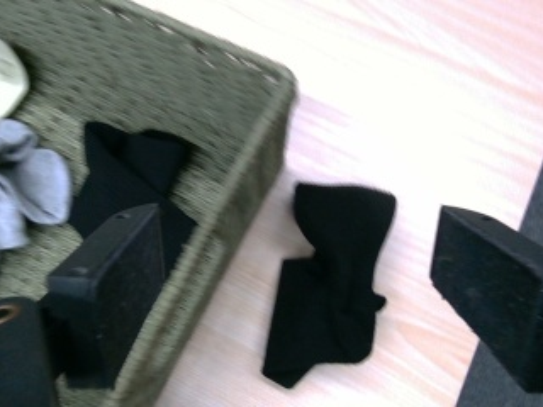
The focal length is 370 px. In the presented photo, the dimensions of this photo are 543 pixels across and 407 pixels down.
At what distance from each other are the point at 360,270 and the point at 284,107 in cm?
13.7

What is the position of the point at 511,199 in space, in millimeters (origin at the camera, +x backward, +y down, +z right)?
(-294, -3, 190)

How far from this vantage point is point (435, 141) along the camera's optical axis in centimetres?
30.4

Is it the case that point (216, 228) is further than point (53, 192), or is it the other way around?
point (53, 192)

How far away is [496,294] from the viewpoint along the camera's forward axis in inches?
2.97

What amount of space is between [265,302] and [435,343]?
0.13m

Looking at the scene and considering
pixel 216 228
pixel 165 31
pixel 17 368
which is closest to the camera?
pixel 17 368

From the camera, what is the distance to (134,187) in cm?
26.2

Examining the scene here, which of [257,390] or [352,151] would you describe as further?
[352,151]

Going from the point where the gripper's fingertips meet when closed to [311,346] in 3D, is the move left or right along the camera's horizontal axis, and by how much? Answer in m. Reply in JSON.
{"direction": "right", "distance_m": 0.022}

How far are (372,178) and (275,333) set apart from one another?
0.464ft

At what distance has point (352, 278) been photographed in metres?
0.27

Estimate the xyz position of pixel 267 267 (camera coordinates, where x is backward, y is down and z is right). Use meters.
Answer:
(-0.284, 0.049, -0.003)

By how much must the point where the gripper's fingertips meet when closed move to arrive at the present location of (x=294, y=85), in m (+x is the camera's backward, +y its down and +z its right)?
(-0.073, -0.066, 0.005)

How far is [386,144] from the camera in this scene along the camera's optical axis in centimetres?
30.5

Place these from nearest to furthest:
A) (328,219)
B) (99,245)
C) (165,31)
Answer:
1. (99,245)
2. (165,31)
3. (328,219)

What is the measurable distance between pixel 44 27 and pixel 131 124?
9.1 centimetres

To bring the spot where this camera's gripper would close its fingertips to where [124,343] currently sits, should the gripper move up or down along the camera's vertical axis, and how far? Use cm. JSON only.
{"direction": "down", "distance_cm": 2.2}

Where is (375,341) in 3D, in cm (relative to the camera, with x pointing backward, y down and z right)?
(-27.2, 10.2, 7.7)

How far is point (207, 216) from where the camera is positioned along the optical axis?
6.73 inches

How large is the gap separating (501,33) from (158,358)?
1.225 feet

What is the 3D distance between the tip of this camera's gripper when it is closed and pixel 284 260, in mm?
172

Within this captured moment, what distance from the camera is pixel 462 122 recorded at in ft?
1.01

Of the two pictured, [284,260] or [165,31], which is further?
[284,260]

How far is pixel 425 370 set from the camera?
268 millimetres

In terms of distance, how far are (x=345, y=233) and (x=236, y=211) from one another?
0.304 feet

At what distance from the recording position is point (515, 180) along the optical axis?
0.30 m
